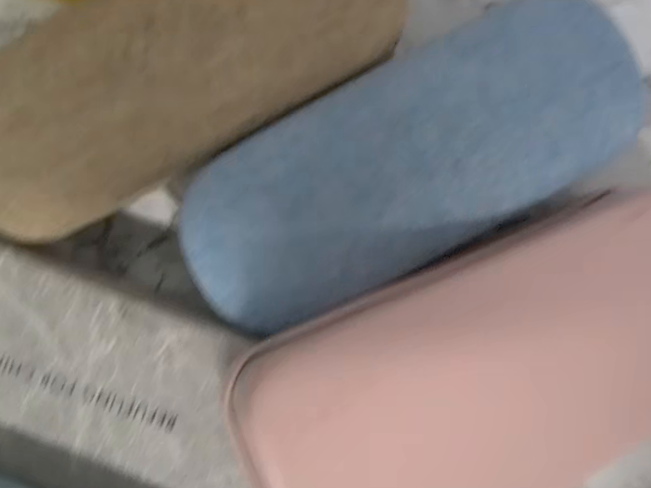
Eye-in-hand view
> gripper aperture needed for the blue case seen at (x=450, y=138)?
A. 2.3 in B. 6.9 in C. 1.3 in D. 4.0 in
A
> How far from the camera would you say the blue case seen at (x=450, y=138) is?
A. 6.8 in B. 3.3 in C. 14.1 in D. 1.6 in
A
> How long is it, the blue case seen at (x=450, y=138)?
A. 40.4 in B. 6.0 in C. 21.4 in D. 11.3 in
B
